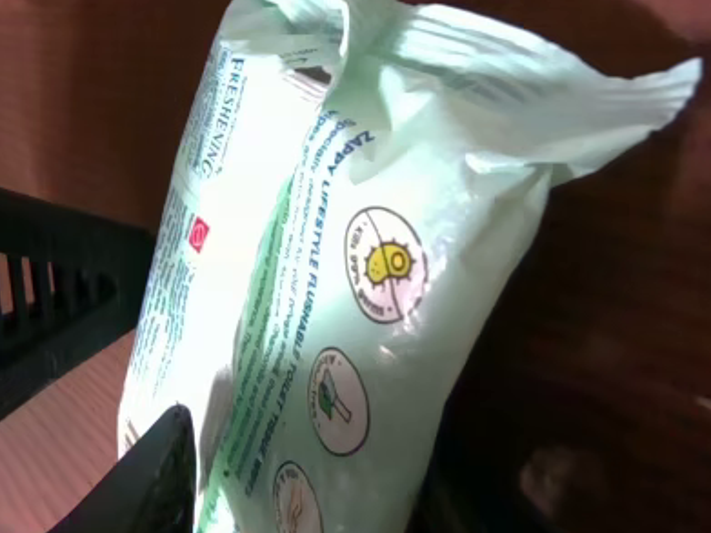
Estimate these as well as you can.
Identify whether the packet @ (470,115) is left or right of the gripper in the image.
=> Right.
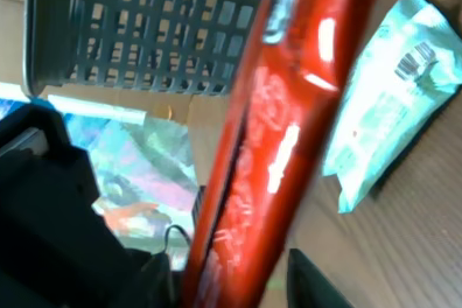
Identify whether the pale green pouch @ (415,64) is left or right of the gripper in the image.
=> Right.
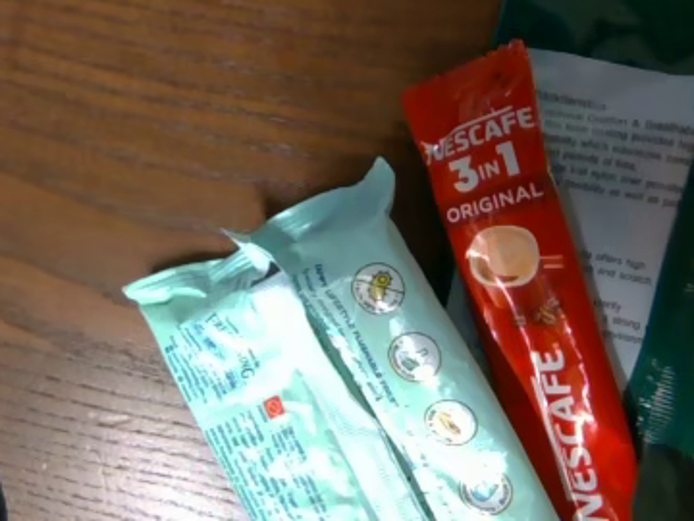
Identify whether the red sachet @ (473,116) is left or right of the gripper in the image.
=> Right.
